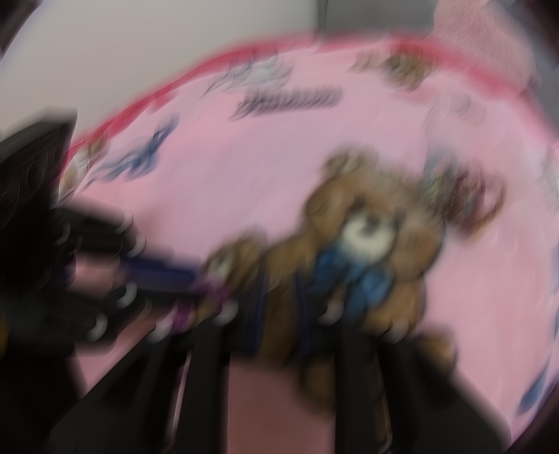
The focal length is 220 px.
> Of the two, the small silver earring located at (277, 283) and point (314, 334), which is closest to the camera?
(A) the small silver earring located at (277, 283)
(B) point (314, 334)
(B) point (314, 334)
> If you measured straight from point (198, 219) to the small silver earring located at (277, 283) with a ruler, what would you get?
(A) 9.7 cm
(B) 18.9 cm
(A) 9.7 cm
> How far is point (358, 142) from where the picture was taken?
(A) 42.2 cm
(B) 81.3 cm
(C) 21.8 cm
(C) 21.8 cm
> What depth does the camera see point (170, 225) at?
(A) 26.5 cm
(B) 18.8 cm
(B) 18.8 cm
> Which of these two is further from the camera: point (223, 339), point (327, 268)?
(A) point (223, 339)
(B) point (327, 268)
(B) point (327, 268)
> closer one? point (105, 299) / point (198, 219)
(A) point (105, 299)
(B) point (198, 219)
(A) point (105, 299)
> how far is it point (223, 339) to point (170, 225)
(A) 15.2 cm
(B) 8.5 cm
(A) 15.2 cm
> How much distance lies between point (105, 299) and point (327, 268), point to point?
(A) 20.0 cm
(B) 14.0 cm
(B) 14.0 cm
